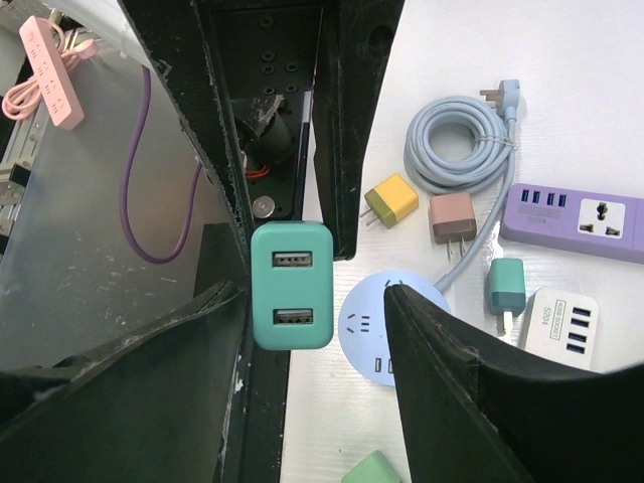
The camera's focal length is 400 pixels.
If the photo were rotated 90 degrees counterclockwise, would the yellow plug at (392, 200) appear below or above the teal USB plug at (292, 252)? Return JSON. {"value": "above"}
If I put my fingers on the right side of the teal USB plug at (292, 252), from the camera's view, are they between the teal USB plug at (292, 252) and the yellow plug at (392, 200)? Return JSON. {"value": "yes"}
